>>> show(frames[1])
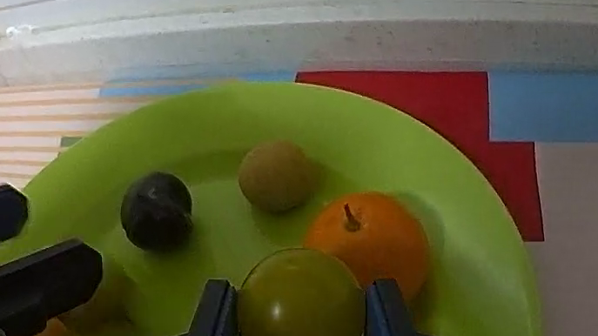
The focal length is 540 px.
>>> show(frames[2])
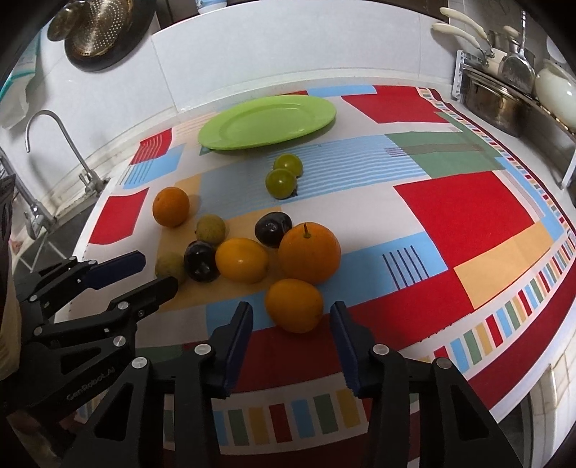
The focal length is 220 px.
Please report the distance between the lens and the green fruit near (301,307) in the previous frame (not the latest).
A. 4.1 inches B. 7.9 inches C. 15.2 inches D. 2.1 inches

A

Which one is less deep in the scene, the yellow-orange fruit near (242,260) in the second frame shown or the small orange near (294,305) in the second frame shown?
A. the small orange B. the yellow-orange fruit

A

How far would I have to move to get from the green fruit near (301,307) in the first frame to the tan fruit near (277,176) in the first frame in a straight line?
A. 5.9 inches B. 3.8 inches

B

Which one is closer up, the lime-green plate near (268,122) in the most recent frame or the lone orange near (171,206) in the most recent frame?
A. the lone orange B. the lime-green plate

A

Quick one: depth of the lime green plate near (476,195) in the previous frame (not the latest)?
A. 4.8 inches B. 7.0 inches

B

